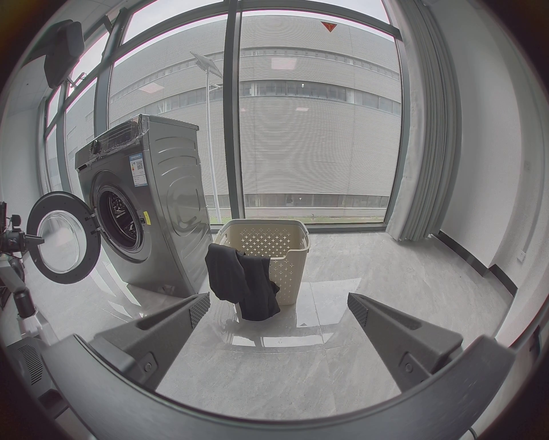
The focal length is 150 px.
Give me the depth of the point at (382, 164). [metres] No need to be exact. Depth: 1.13 metres.
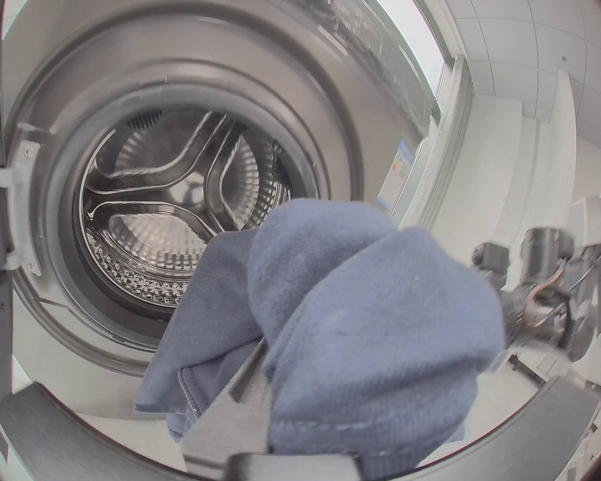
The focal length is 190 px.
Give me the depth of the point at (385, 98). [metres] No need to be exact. Depth: 0.21 metres.
